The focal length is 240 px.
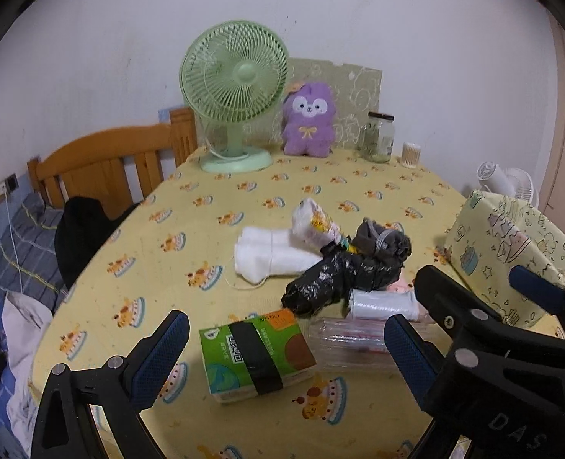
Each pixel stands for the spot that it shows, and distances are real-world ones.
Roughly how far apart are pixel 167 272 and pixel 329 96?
58.7 cm

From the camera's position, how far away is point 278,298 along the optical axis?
21.1cm

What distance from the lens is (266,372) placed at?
4.86 inches

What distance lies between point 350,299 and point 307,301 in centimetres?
3.8

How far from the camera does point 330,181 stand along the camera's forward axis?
457mm

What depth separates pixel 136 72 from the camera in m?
0.523

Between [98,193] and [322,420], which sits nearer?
[322,420]

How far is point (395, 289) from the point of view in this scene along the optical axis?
0.205m

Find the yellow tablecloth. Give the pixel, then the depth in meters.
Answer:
(191, 215), 0.335 meters

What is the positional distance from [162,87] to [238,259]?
67.3 cm

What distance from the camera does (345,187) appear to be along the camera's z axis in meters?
0.435

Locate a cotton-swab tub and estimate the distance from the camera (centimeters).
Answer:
[410,155], 57.8 centimeters

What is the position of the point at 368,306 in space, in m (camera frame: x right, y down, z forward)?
(0.070, 0.062, 0.175)

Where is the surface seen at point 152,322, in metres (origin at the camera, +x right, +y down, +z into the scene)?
(-0.118, 0.081, 0.177)

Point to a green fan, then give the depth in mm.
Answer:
[235,93], 363 mm

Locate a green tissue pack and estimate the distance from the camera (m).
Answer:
[256,357], 0.132 m

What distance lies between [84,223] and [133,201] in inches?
9.54

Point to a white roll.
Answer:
(382, 305)

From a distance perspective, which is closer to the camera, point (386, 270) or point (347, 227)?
point (386, 270)

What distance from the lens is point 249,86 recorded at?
0.366 metres

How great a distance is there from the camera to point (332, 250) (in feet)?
0.669

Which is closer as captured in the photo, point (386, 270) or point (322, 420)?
point (322, 420)

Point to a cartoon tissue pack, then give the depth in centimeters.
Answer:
(317, 221), 20.5 centimeters
